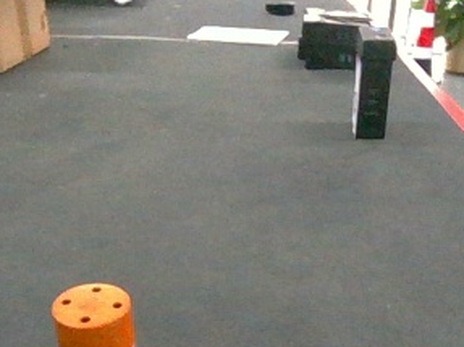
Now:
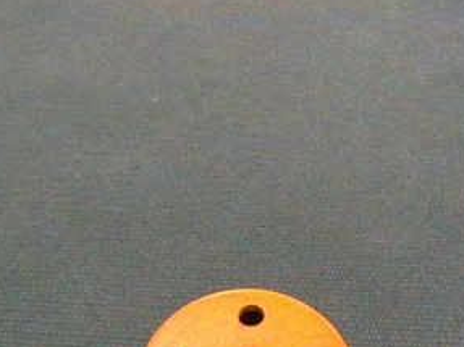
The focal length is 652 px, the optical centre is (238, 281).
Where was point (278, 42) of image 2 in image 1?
[145, 224]
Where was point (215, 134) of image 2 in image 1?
[103, 266]
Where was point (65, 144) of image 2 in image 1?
[17, 270]
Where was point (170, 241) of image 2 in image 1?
hidden
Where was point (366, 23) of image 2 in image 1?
[197, 215]
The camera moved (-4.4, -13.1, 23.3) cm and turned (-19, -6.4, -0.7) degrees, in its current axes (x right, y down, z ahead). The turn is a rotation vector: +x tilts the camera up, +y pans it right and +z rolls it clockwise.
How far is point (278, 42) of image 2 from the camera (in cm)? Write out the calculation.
Match in image 1: (145, 224)
Lens distortion: small
With the camera's turn undone = (145, 224) rotated by (19, 6.4, 0.7) degrees = (216, -8)
Parallax in x = 216 - 278 = -62 px
Pixels from centre = 216 - 238 = -22 px
Depth = (focal length * move right - pixels from centre * move ahead) / parallax = (652 * (-4.4) - (-22) * 23.3) / (-62) = (-2868.8 - (-512.6)) / (-62) = -2356.2 / (-62) = 38.0 cm
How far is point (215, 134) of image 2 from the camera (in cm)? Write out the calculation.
Match in image 1: (103, 266)
Lens distortion: small
With the camera's turn undone = (103, 266) rotated by (19, 6.4, 0.7) degrees = (173, 40)
Parallax in y = 40 - 134 = -94 px
Pixels from centre = 40 - 281 = -241 px
Depth = (focal length * move down - pixels from centre * move ahead) / parallax = (652 * (-13.1) - (-241) * 23.3) / (-94) = (-8541.2 - (-5615.3)) / (-94) = -2925.9 / (-94) = 31.1 cm
